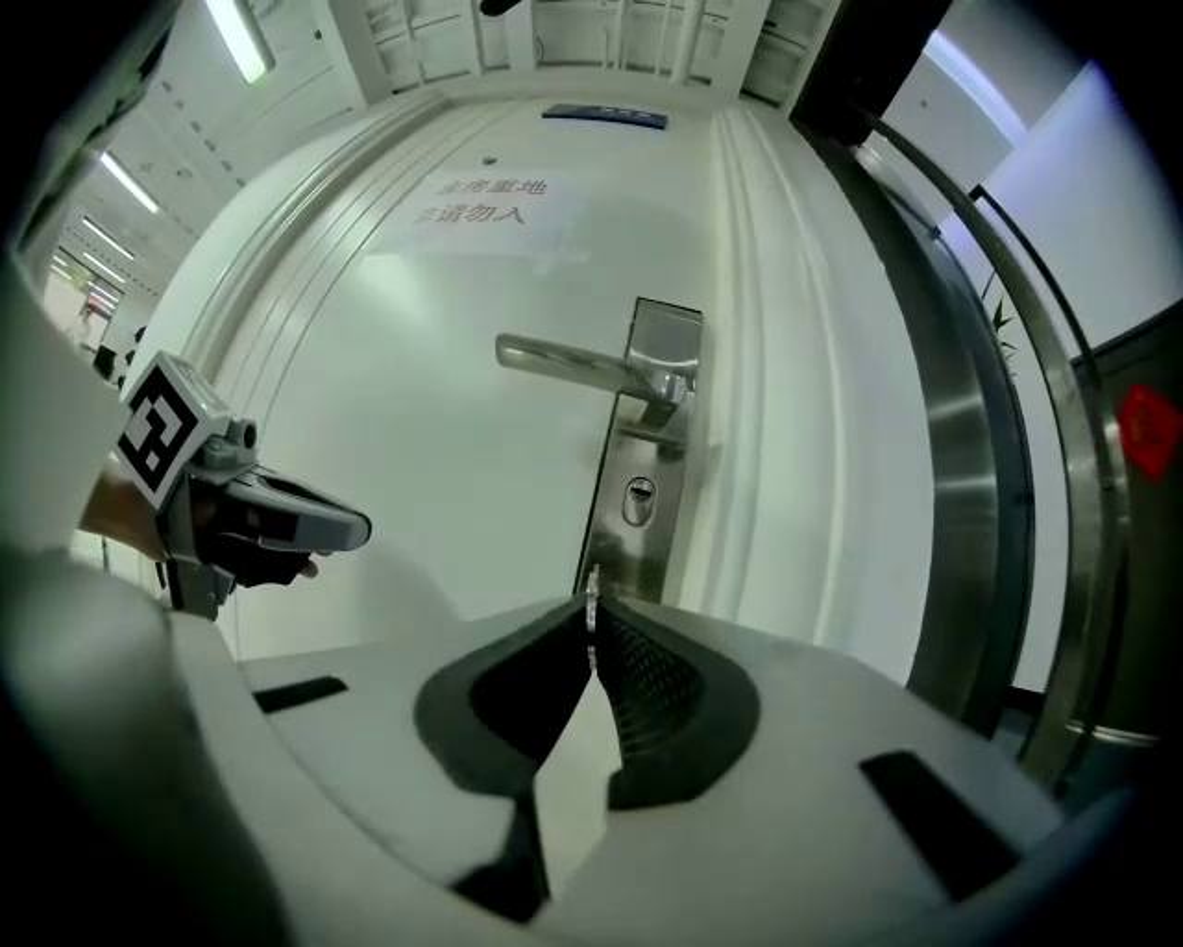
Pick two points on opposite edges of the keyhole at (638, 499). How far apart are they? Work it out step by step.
Actual size ≈ 3.7 cm
Endpoints: (638, 478), (638, 526)
Apparent size = 526 - 478 = 48 px
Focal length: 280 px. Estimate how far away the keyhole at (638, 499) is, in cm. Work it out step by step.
Depth = focal length × actual size / apparent size = 280 × 3.7 / 48 = 21.6 cm
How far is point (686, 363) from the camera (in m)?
0.242
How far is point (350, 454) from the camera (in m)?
0.223
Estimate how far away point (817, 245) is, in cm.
22.8
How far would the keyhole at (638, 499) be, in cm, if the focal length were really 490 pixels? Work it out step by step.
Depth = focal length × actual size / apparent size = 490 × 3.7 / 48 = 37.8 cm
